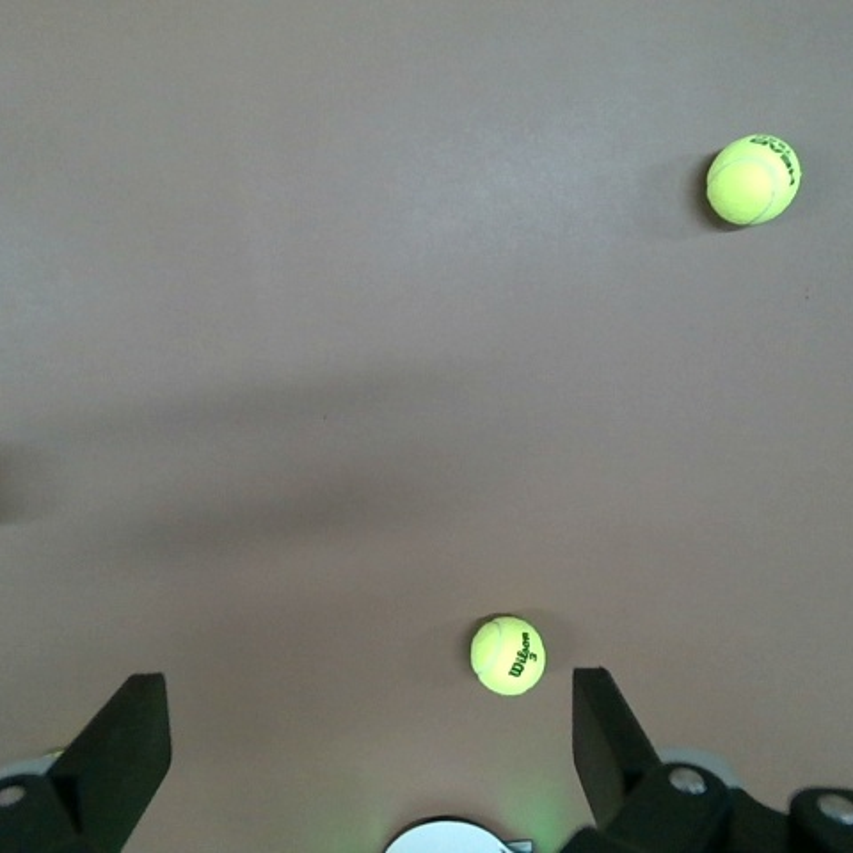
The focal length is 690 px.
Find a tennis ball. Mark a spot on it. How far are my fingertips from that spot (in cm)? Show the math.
Where the fingertips would meet: pixel (371, 679), depth ≈ 16.4 cm
Tennis ball: pixel (754, 176), depth ≈ 51.4 cm
Ahead = object depth − fingertip depth = 51.4 − 16.4 = 35.0 cm
Right of the fingertips ≈ 26.5 cm
Down from the fingertips ≈ -25.0 cm
Distance = √(ahead² + right² + down²) = √(35.0² + 26.5² + (-25.0)²) = 50.5 cm
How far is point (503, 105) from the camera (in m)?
0.558
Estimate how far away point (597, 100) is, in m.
0.556
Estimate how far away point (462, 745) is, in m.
0.700
